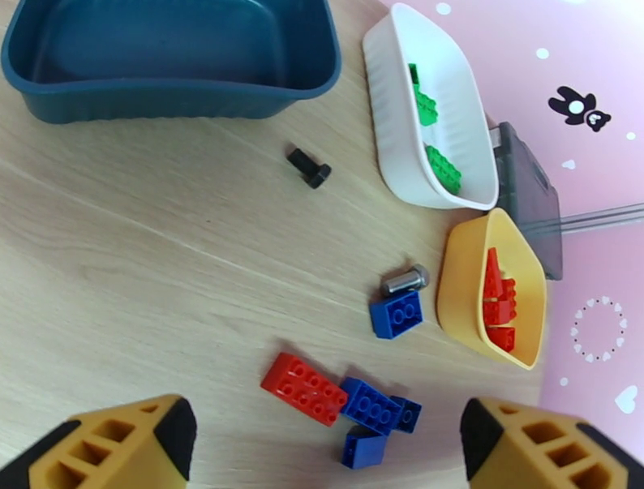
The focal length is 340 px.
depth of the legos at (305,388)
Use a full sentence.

The camera's distance to the legos at (305,388) comes out to 23.0 cm.

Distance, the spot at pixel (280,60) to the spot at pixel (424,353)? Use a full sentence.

Going straight from the spot at pixel (280,60) to the spot at pixel (424,353) covers 32.4 cm.

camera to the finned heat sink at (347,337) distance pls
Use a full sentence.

I don't see any finned heat sink in this image.

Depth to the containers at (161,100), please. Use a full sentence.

The containers at (161,100) have a depth from the camera of 17.1 cm.

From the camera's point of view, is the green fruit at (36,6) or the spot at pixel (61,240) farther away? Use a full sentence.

I don't see any green fruit in this image.

